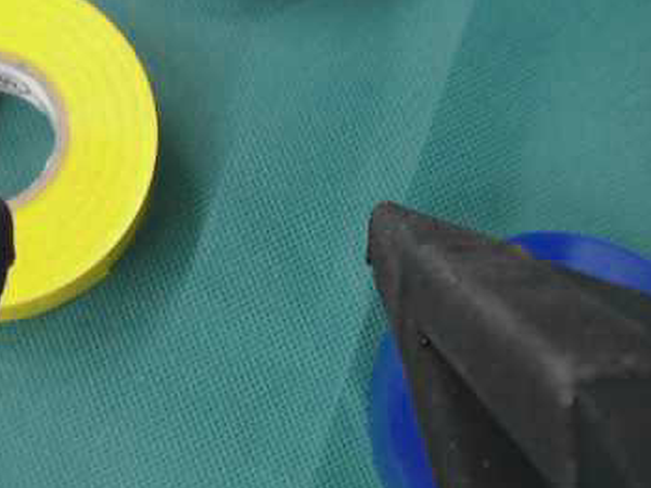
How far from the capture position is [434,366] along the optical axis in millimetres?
135

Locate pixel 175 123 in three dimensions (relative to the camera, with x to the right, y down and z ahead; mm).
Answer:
(-34, -27, 271)

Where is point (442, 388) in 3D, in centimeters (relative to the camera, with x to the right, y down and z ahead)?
(1.3, 1.6, 13.3)

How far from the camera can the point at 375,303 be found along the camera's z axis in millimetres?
269

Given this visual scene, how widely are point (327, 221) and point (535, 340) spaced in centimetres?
17.1

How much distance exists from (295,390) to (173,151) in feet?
0.196

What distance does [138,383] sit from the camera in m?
0.257

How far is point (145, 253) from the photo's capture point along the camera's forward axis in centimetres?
26.3

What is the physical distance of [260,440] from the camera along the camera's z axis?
25.8 centimetres

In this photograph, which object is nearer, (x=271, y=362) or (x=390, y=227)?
(x=390, y=227)

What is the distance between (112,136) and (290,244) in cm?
4.8

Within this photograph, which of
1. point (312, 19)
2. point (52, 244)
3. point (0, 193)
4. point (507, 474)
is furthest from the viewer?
point (312, 19)

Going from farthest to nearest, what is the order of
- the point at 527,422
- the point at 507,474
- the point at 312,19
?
the point at 312,19 → the point at 507,474 → the point at 527,422

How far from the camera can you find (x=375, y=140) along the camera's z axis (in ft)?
0.911

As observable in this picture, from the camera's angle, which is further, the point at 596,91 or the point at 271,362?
the point at 596,91

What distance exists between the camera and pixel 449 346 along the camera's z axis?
0.124 meters

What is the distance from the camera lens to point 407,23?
0.286 m

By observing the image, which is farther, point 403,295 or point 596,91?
point 596,91

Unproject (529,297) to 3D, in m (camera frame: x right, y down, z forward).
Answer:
(0.018, 0.005, 0.112)

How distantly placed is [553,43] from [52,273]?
0.132 meters

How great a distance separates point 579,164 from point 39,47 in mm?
126

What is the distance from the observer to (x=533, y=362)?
0.100 m

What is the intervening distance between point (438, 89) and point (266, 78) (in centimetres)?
4.0
